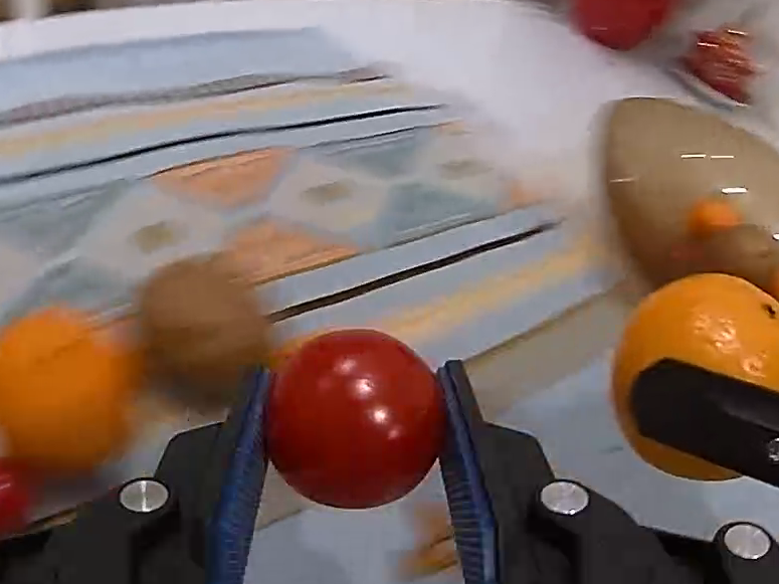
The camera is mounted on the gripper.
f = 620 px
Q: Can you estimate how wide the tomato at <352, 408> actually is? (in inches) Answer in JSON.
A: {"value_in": 1.2}
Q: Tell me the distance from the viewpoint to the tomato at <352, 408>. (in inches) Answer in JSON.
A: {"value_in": 4.0}
